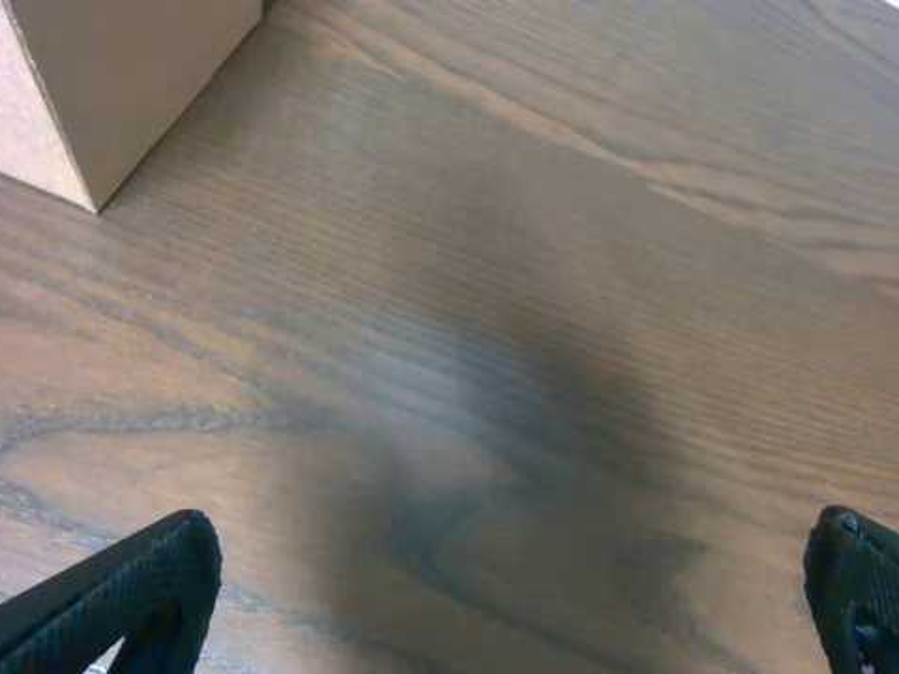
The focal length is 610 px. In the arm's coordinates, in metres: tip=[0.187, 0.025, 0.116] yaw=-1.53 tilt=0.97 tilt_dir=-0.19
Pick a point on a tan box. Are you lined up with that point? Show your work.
Tan box: at (55, 81)
Going straight down, the gripper lands at: (382, 615)
Offset right in the picture: about -0.122 m
Offset up in the picture: about 0.135 m
Picture right, in the arm's axes = (cos(yaw), sin(yaw)) = (cos(-1.53), sin(-1.53)) = (0.041, -0.999)
Picture up, in the arm's axes = (-sin(yaw), cos(yaw)) = (0.999, 0.041)
Move = offset right * picture right + offset up * picture up = -0.122 * (0.041, -0.999) + 0.135 * (0.999, 0.041) = (0.130, 0.127) m
New position = tip + move = (0.187, 0.025) + (0.130, 0.127) = (0.317, 0.152) m
Distance to move = sqrt(0.130^2 + 0.127^2) = 0.182 m
Lined up (within 0.02 m)? 0.182 >= 0.02, so no
